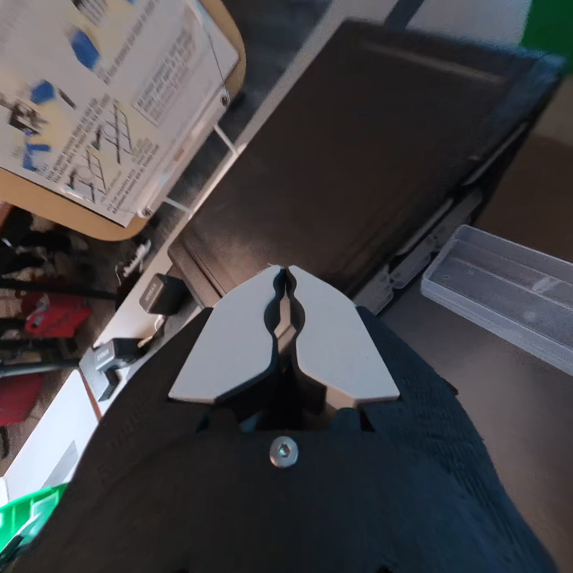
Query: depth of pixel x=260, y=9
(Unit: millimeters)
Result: Pixel x=260, y=9 sits about 1724 millimeters away.
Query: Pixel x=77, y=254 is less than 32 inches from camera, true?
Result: no
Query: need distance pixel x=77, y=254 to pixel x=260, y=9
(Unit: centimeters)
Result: Around 234.5 centimeters, point to point.
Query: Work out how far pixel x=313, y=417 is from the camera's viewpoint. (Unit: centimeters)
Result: I'd say 33.3 centimeters.
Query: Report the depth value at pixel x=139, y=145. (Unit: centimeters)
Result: About 31.6 centimeters.
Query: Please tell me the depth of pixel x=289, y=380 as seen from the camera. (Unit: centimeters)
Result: Around 33.1 centimeters.
